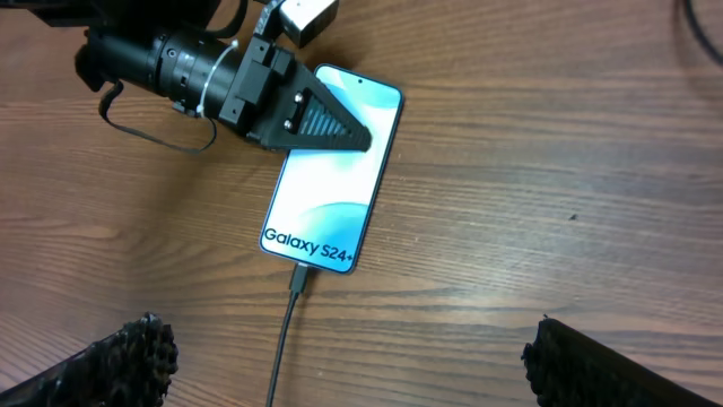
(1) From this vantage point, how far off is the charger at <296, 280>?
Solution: 0.293m.
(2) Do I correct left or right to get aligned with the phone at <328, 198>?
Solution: Left.
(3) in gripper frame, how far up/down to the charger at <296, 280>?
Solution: 0.108m down.
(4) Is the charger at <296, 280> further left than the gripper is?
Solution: Yes.
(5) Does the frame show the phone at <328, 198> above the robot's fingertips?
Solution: Yes.
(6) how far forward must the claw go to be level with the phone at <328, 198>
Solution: 0.202m.
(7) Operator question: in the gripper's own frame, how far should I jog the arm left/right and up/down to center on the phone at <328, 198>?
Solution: 0.026m left; 0.051m down.
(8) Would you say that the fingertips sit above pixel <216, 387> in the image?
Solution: Yes.
